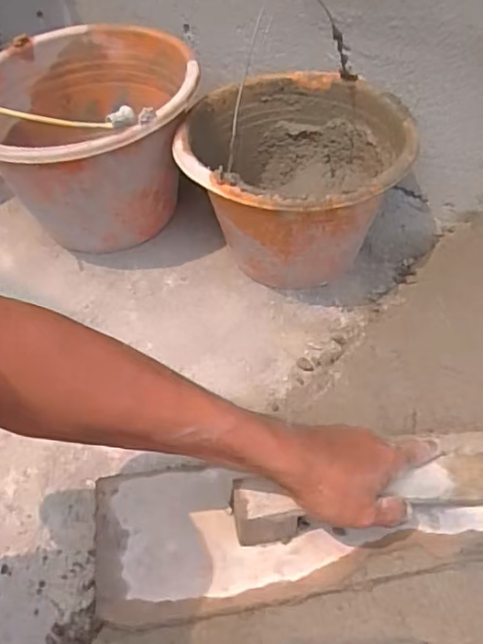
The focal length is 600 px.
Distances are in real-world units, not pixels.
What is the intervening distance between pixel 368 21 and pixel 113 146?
1.044 feet

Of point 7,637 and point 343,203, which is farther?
point 343,203

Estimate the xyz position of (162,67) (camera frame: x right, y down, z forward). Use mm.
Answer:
(-101, -326, 750)

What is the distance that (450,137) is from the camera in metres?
0.70

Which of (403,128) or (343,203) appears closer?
(343,203)

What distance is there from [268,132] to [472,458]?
438mm

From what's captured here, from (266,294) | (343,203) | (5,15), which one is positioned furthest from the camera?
(5,15)

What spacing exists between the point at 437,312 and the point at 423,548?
0.814 ft

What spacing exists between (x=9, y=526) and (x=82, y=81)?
1.846ft

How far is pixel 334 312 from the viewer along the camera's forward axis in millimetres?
690

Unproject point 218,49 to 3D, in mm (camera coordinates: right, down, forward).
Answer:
(-31, -372, 803)

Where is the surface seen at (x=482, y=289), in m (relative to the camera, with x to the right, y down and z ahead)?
(0.257, -0.035, 0.659)

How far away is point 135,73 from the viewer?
0.77 meters

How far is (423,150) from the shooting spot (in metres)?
0.73

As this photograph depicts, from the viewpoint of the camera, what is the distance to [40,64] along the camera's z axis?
2.522 feet

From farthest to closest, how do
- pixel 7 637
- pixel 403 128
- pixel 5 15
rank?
pixel 5 15
pixel 403 128
pixel 7 637

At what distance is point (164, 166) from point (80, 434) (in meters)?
0.41

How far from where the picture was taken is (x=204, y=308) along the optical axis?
2.315ft

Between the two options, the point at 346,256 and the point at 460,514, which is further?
the point at 346,256

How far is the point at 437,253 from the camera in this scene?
2.313 ft

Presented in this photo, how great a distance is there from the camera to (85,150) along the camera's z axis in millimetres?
597

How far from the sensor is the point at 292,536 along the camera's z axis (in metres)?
0.49

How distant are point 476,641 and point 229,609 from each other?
176 millimetres
